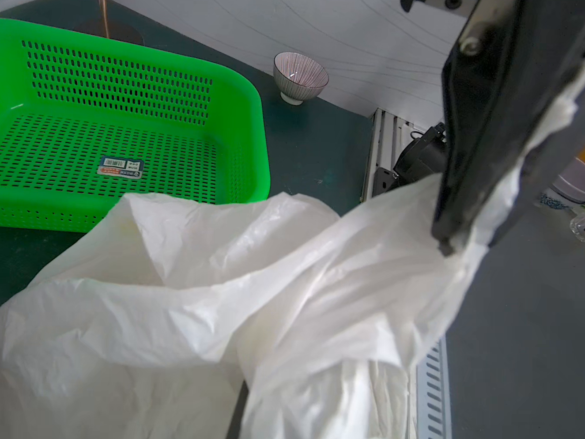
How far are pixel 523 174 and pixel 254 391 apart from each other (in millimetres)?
84

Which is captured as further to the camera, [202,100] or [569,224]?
[569,224]

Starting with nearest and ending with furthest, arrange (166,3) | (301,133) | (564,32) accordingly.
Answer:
(564,32) < (301,133) < (166,3)

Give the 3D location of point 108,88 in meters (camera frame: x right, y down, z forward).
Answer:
(-0.260, -0.173, 0.397)

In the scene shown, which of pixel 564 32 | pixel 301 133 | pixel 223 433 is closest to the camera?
pixel 564 32

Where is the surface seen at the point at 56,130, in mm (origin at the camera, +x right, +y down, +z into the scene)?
(-323, -115, 375)

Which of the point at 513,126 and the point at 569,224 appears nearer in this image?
the point at 513,126

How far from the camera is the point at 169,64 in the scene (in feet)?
1.29

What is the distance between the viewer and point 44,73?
1.203ft

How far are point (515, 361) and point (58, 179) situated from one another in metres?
0.63

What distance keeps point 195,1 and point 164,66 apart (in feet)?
1.06

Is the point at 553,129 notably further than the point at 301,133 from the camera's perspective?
No

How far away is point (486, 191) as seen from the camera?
0.08 m

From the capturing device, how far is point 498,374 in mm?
405

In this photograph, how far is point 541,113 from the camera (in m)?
0.07

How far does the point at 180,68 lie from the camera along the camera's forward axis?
40.0 centimetres

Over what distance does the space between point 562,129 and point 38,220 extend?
1.223ft

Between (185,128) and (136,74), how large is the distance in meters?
0.09

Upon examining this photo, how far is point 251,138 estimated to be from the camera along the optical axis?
14.73 inches

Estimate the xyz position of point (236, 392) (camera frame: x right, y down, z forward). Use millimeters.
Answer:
(-20, 56, 98)

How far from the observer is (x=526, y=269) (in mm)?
547

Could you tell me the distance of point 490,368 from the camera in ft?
1.33

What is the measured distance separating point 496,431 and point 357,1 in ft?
2.12
